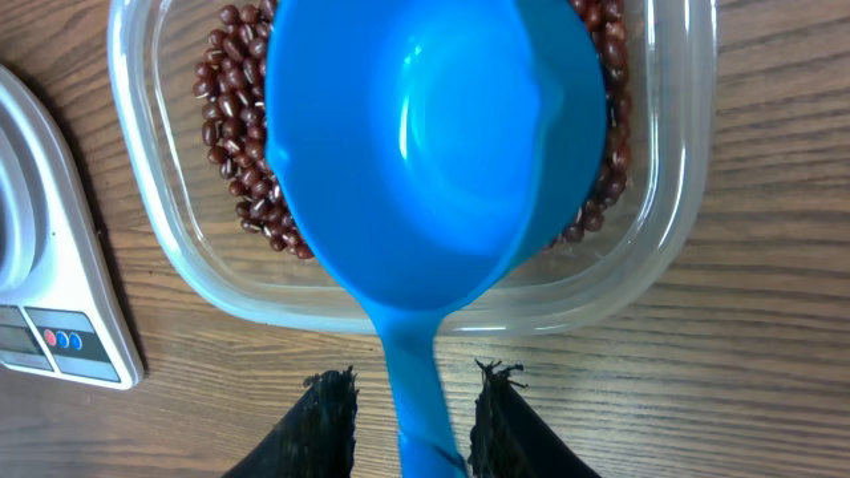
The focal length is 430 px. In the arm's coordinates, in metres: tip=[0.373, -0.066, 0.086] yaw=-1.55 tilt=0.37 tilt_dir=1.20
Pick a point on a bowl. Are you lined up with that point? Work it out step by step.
Bowl: at (582, 279)
Spot straight below the gripper: (500, 260)
Gap right in the image ≈ 0.033 m
Gap up in the image ≈ -0.003 m
Image right, in the arm's axes = (cos(yaw), sin(yaw)) = (cos(-1.55), sin(-1.55)) = (0.021, -1.000)
Image up, in the arm's axes = (-sin(yaw), cos(yaw)) = (1.000, 0.021)
Move = gap right × image right + gap up × image up = 0.033 × (0.021, -1.000) + (-0.003) × (1.000, 0.021) = (-0.002, -0.033) m
Target = tip + move = (0.373, -0.066) + (-0.002, -0.033) = (0.371, -0.099) m
Length of the move = √((-0.002)² + (-0.033)²) = 0.033 m
Lined up (within 0.02 m)? 0.033 ≥ 0.02, so no
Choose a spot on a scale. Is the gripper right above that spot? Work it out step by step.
Scale: at (67, 340)
Spot straight below the gripper: (500, 260)
Gap right in the image ≈ -0.282 m
Gap up in the image ≈ -0.088 m
Image right, in the arm's axes = (cos(yaw), sin(yaw)) = (cos(-1.55), sin(-1.55)) = (0.021, -1.000)
Image up, in the arm's axes = (-sin(yaw), cos(yaw)) = (1.000, 0.021)
Move = gap right × image right + gap up × image up = -0.282 × (0.021, -1.000) + (-0.088) × (1.000, 0.021) = (-0.094, 0.280) m
Target = tip + move = (0.373, -0.066) + (-0.094, 0.280) = (0.279, 0.214) m
Length of the move = √((-0.094)² + 0.280²) = 0.295 m
Lined up (within 0.02 m)? 0.295 ≥ 0.02, so no
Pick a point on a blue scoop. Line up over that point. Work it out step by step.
Blue scoop: at (434, 94)
Spot straight below the gripper: (500, 260)
Gap right in the image ≈ -0.017 m
Gap up in the image ≈ 0.064 m
Image right, in the arm's axes = (cos(yaw), sin(yaw)) = (cos(-1.55), sin(-1.55)) = (0.021, -1.000)
Image up, in the arm's axes = (-sin(yaw), cos(yaw)) = (1.000, 0.021)
Move = gap right × image right + gap up × image up = -0.017 × (0.021, -1.000) + 0.064 × (1.000, 0.021) = (0.064, 0.018) m
Target = tip + move = (0.373, -0.066) + (0.064, 0.018) = (0.437, -0.048) m
Length of the move = √(0.064² + 0.018²) = 0.066 m
Already lined up (within 0.02 m)? 0.066 ≥ 0.02, so no
